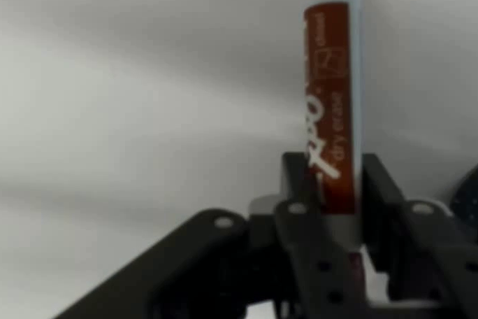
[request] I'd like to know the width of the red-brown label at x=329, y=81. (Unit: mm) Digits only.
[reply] 13
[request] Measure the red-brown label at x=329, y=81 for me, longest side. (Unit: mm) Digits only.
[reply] 62
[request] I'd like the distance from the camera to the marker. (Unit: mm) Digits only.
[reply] 150
